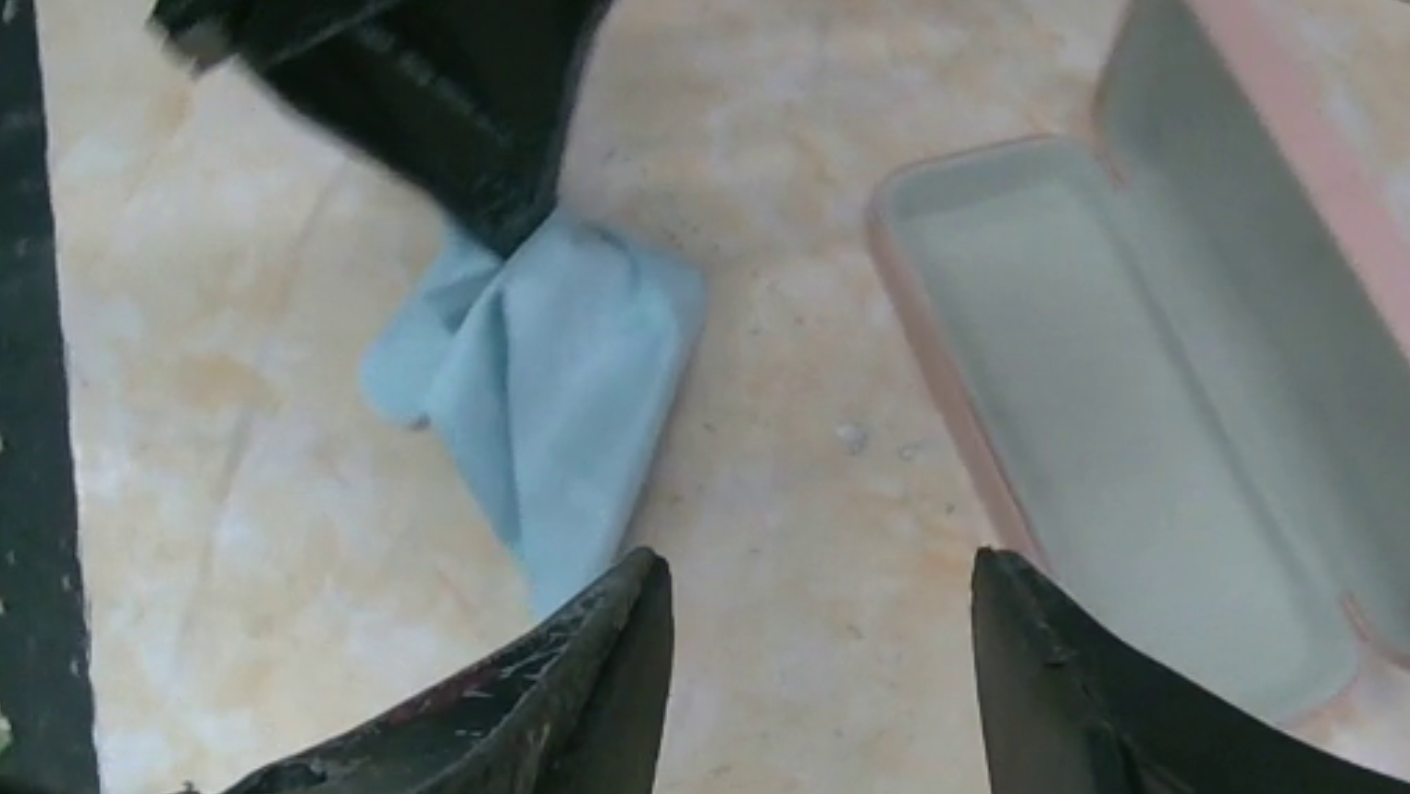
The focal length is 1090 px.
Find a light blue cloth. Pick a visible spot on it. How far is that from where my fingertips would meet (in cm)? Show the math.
Where the fingertips would meet: pixel (827, 576), depth ≈ 14.9 cm
Light blue cloth: pixel (542, 362), depth ≈ 24.1 cm
Forward = object depth - fingertip depth = 24.1 - 14.9 = 9.2 cm
Right of the fingertips ≈ -6.5 cm
Down from the fingertips ≈ -3.5 cm
Total distance = √(forward² + right² + down²) = √(9.2² + (-6.5)² + (-3.5)²) = 11.8 cm
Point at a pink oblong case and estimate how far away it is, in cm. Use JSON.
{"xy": [1217, 398], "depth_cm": 29.1}
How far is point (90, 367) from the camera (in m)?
0.233
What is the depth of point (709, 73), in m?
0.300
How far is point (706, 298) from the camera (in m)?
0.266
